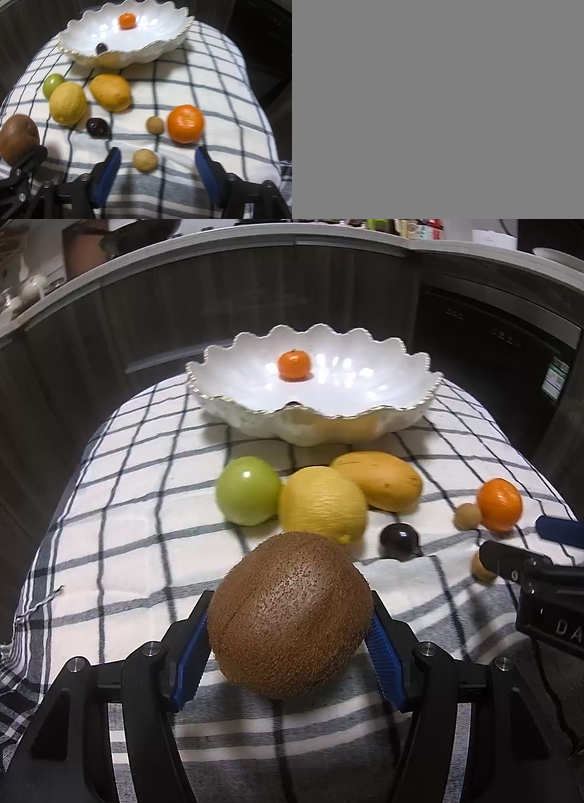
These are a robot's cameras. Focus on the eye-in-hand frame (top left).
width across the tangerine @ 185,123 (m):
0.043
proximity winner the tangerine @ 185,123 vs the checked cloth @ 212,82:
tangerine
